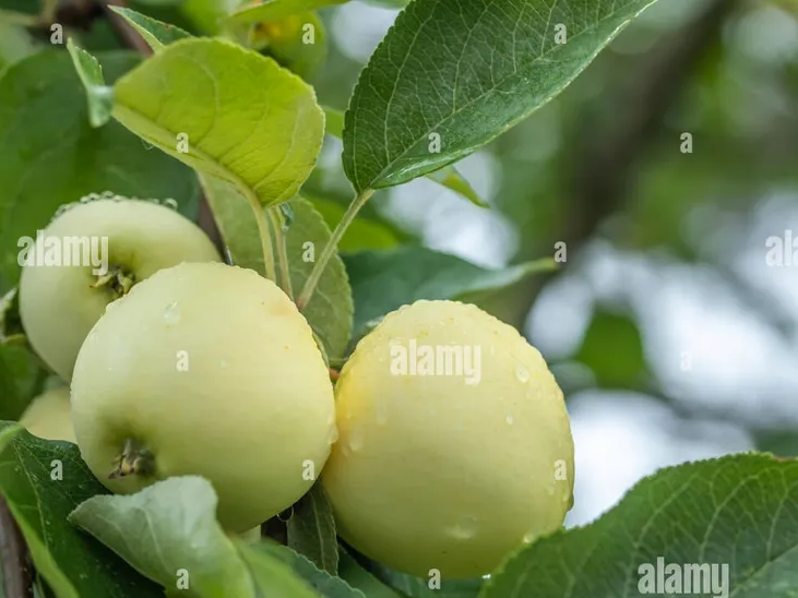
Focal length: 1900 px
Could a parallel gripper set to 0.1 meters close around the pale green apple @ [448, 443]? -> Yes.
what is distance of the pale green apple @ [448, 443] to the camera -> It's 0.390 meters away.
